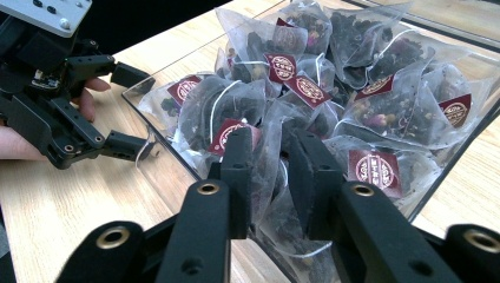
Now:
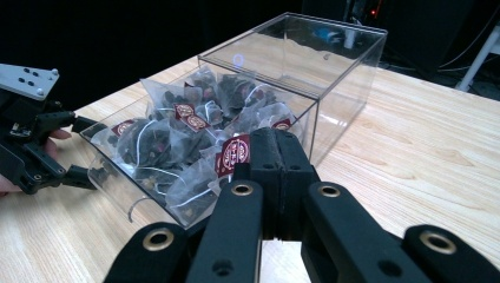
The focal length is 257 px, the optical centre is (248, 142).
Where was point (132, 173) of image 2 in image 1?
[201, 166]
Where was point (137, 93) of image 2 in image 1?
[187, 35]
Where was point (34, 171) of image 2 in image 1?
[65, 140]
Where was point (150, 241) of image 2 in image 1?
on the gripper
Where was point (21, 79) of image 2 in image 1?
[38, 2]
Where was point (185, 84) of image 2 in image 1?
[279, 21]
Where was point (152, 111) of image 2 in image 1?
[225, 63]
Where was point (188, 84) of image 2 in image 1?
[283, 21]
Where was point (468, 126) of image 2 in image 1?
out of view
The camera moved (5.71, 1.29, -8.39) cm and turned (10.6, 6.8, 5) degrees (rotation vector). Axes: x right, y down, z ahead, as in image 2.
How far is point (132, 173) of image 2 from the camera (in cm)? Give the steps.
Same point in image 1: (201, 166)
Lens distortion: small
With the camera's turn undone = (201, 166) rotated by (-10.6, -6.8, -5) degrees = (171, 223)
Parallax in y = 223 - 173 = 50 px
Pixels from centre = 223 - 142 = 81 px
Depth = (focal length * move down - pixels from centre * move ahead) / parallax = (257 * 1.29 - 81 * (-8.39)) / 50 = (331.53 - (-679.59)) / 50 = 1011.12 / 50 = 20.2 cm
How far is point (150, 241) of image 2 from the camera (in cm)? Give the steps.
Same point in image 1: it moves with the camera, so can't triangulate
Depth by eye: about 5.9 cm
